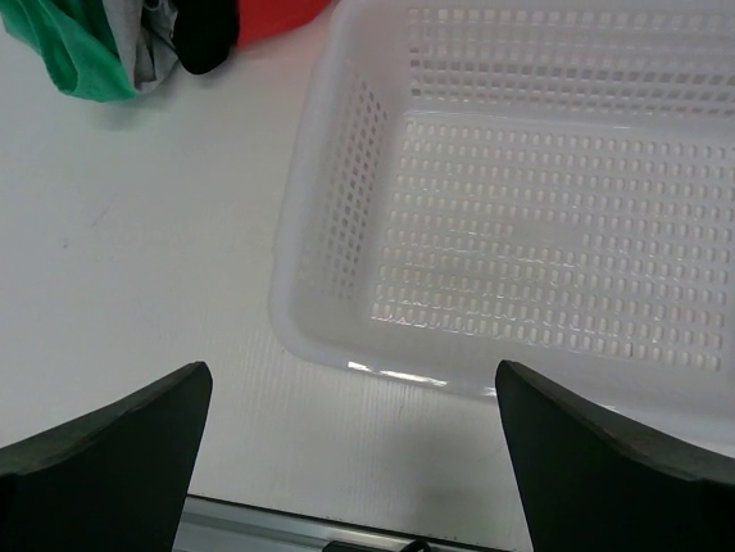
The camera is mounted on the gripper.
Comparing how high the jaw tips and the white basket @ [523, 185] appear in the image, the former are lower.
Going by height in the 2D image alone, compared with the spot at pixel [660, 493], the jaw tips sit higher.
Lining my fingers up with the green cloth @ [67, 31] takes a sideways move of 0.223m left.
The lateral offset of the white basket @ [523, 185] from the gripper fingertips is 0.137m right.
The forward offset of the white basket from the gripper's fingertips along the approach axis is 0.255m.
